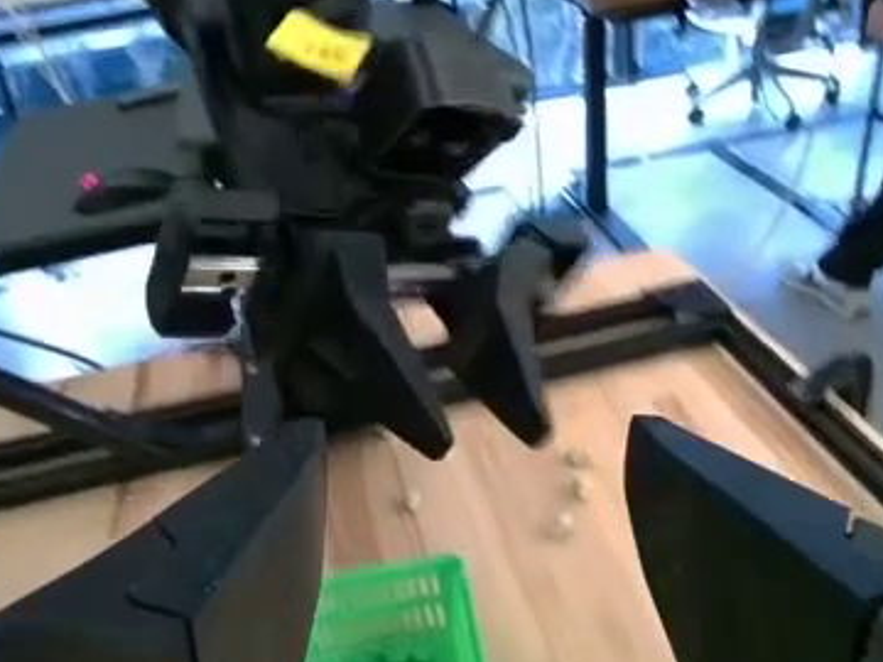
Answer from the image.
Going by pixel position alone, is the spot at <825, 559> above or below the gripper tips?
below
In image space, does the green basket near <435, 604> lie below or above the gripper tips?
below
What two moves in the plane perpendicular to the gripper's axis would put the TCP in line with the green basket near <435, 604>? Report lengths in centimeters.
0.2 cm to the right, then 28.3 cm down
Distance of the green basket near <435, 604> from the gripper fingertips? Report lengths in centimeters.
41.1 cm
